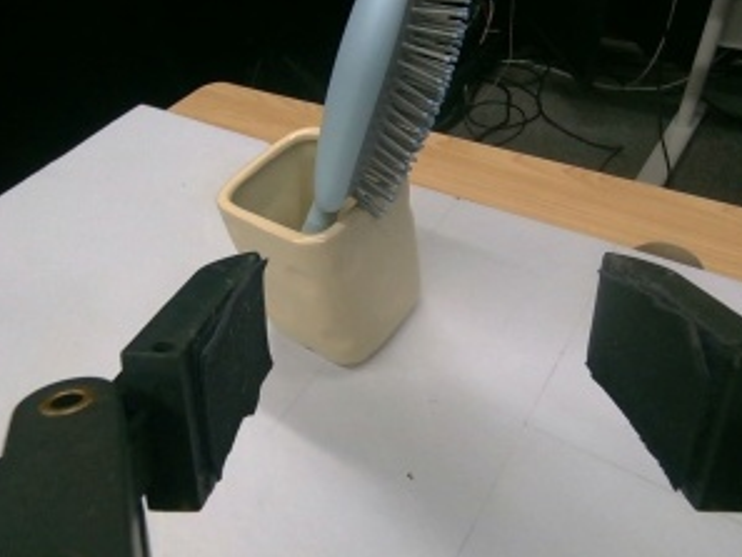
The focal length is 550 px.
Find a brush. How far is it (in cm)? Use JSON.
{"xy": [408, 23], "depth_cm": 19.1}
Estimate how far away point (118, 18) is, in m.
1.168
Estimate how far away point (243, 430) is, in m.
0.306
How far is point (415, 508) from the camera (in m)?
0.265
